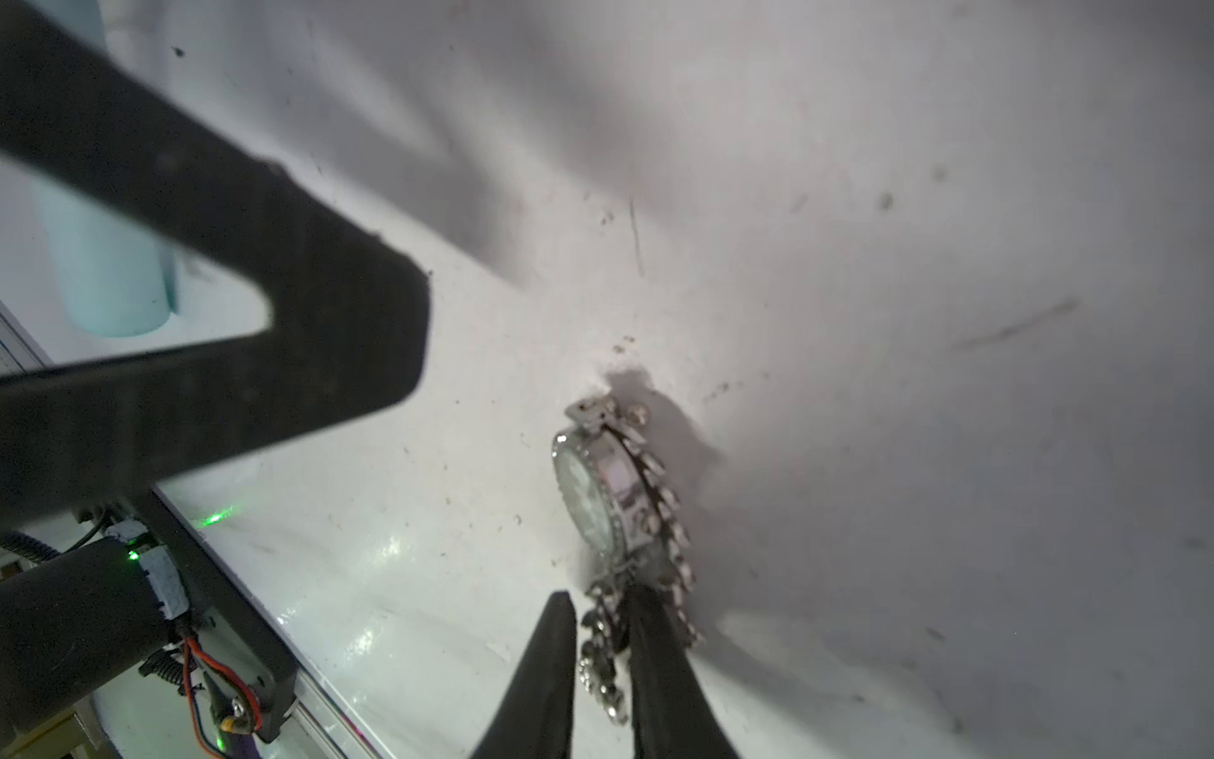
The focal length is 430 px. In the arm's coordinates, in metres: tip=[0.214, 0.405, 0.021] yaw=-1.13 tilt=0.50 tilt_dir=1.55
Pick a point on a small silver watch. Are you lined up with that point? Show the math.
Small silver watch: pixel (601, 501)
Spot straight below the gripper: (602, 613)
Error right in the image ≈ 0.003 m
Error up in the image ≈ 0.030 m
Image right, in the arm's axes = (cos(yaw), sin(yaw)) = (cos(-1.13), sin(-1.13)) = (0.427, -0.904)
Image up, in the arm's axes = (-sin(yaw), cos(yaw)) = (0.904, 0.427)
Move = error right × image right + error up × image up = 0.003 × (0.427, -0.904) + 0.030 × (0.904, 0.427) = (0.028, 0.010) m
Goal = tip + move = (0.214, 0.405) + (0.028, 0.010) = (0.242, 0.415) m
Length of the move = √(0.028² + 0.010²) = 0.030 m
Lined up (within 0.02 m)? 0.030 ≥ 0.02, so no
